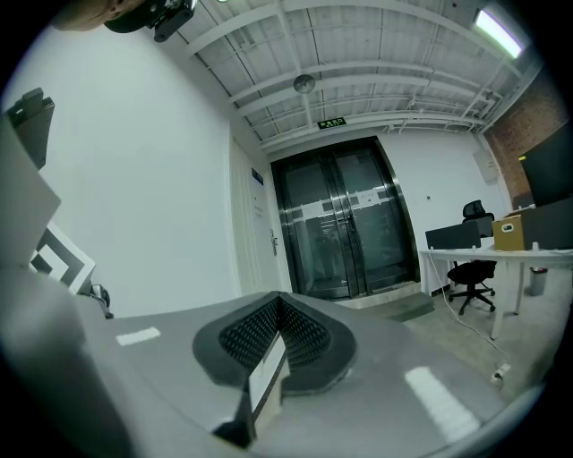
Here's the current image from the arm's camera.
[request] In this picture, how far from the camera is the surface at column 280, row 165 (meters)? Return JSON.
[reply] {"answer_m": 2.32}
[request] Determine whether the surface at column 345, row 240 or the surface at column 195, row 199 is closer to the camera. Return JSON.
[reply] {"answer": "surface at column 195, row 199"}
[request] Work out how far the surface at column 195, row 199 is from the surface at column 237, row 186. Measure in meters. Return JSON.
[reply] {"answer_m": 0.55}
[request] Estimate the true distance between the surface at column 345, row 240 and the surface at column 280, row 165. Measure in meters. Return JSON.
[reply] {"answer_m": 1.69}
